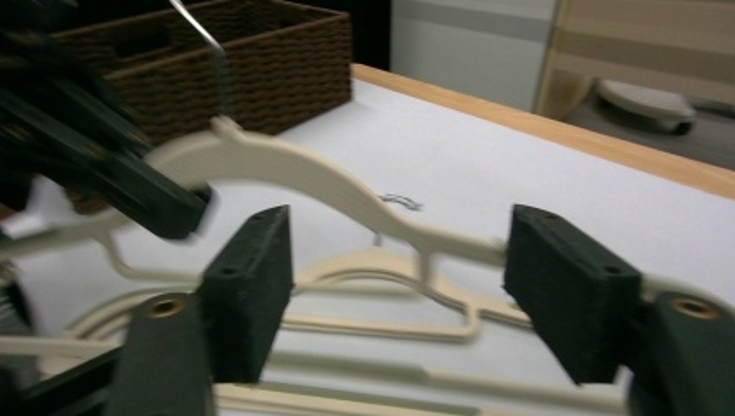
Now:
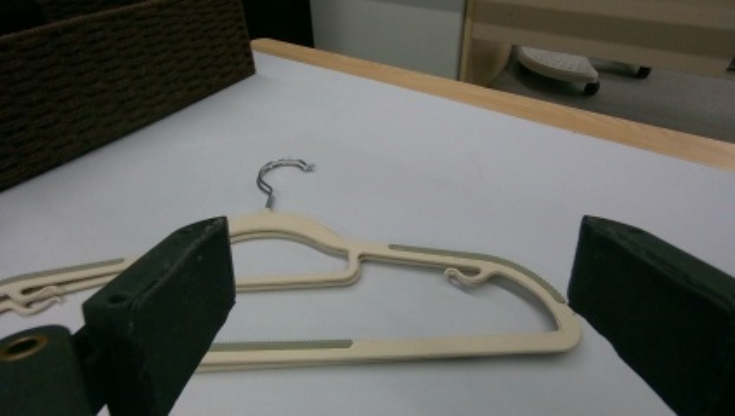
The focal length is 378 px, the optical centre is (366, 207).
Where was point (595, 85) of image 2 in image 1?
[687, 125]
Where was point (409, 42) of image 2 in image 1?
[486, 69]
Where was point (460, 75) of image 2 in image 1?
[537, 107]
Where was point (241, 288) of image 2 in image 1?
[356, 331]
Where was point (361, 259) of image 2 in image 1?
[479, 315]
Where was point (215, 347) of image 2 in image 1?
[334, 394]
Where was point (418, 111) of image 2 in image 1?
[525, 154]
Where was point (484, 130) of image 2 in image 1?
[601, 182]
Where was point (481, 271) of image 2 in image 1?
hidden
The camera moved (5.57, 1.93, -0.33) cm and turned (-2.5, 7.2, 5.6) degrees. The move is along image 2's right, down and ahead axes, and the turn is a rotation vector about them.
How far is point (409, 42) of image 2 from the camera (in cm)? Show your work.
Same point in image 1: (486, 69)
Lens distortion: small
With the camera's turn undone = (486, 69) rotated by (2.5, -7.2, -5.6) degrees = (423, 46)
Parallax in x = 423 − 409 = 14 px
Pixels from centre = 423 − 366 = 57 px
Depth = (focal length × move right − pixels from centre × move ahead) ÷ parallax = (378 × 5.57 − 57 × (-0.33)) ÷ 14 = (2105.46 − (-18.81)) ÷ 14 = 2124.27 ÷ 14 = 151.7 cm
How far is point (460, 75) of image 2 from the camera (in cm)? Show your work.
Same point in image 1: (537, 107)
Lens distortion: small
With the camera's turn undone = (537, 107) rotated by (2.5, -7.2, -5.6) degrees = (474, 81)
Parallax in x = 474 − 460 = 14 px
Pixels from centre = 474 − 366 = 108 px
Depth = (focal length × move right − pixels from centre × move ahead) ÷ parallax = (378 × 5.57 − 108 × (-0.33)) ÷ 14 = (2105.46 − (-35.64)) ÷ 14 = 2141.1 ÷ 14 = 152.9 cm
